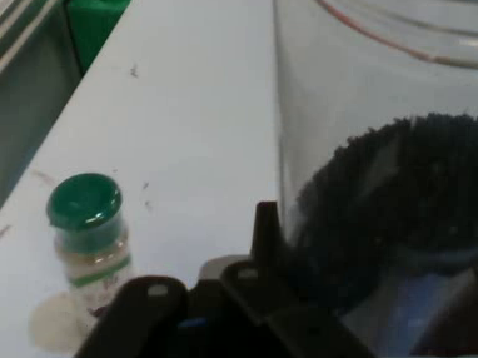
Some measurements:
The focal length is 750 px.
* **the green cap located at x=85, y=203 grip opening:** 3 centimetres
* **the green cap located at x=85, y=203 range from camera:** 37 centimetres
